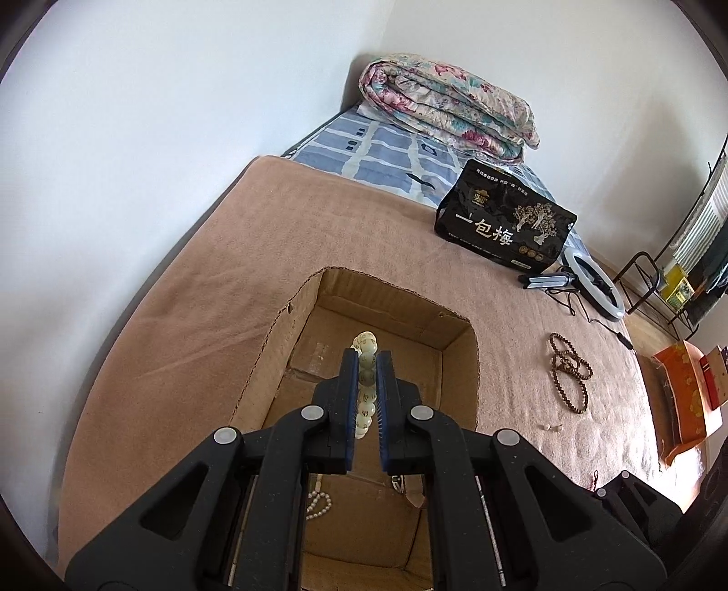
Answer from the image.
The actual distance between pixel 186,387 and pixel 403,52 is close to 1592 mm.
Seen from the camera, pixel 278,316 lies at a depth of 215 mm.
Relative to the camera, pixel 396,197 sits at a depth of 510 mm.
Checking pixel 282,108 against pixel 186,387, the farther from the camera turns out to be pixel 282,108.
